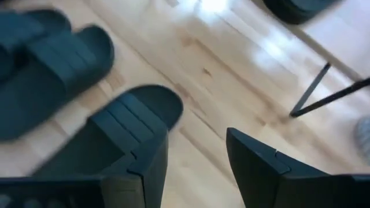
> Can you confirm the single black slide at pixel (116,144) lies to the right of the end effector?
no
> Up or down from the gripper's aim in the wrist cam: how far to the single black slide at pixel (116,144)? A rough figure will do. Say it as you would aloud.
nine centimetres down
> how much further forward from fingertips to the single black slide at pixel (116,144)
A rough figure will do. Say it as you would aloud.
thirteen centimetres
